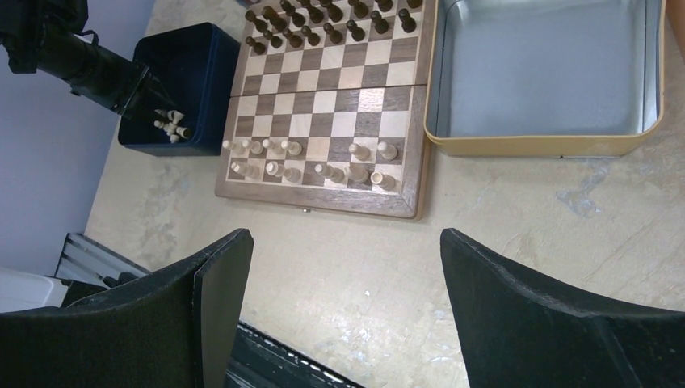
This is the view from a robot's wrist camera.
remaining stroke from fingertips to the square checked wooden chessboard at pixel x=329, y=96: 282 mm.
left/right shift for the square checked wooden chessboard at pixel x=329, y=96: 22 mm to the left.
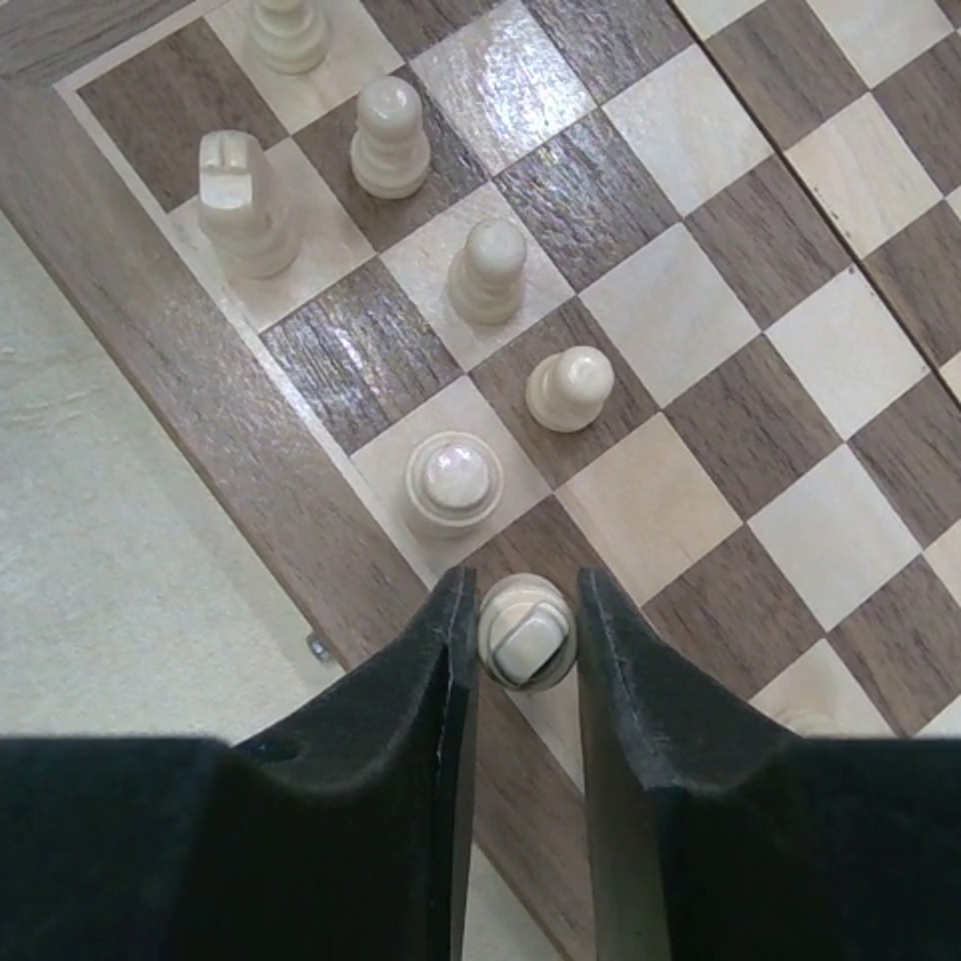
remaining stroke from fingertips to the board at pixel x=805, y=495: 38 mm.
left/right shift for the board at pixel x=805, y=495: 61 mm to the right.
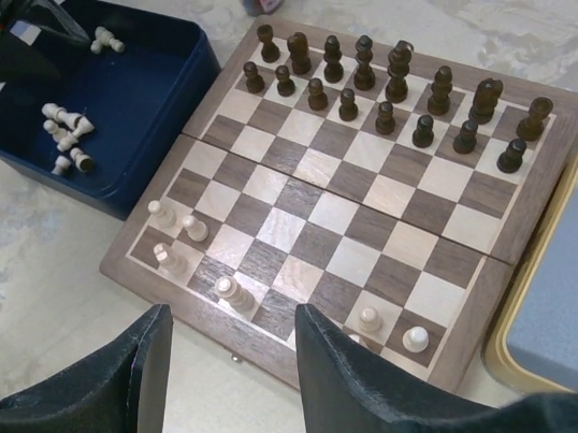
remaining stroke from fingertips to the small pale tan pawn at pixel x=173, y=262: 143 mm.
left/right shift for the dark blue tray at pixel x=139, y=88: 100 mm to the left.
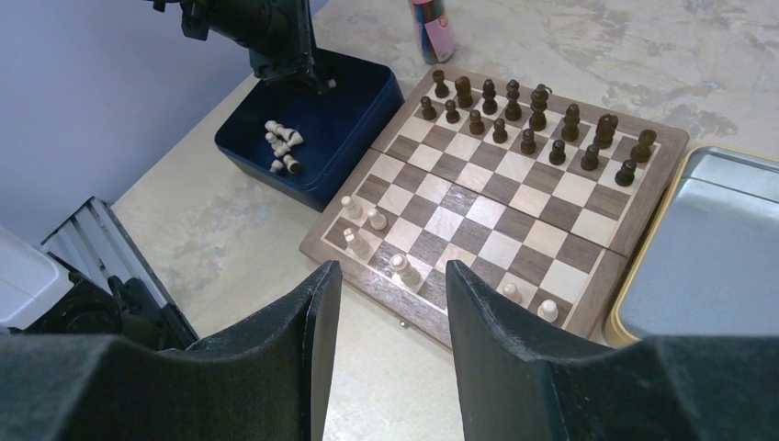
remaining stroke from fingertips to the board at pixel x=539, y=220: 154 mm.
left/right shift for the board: 134 mm to the right.
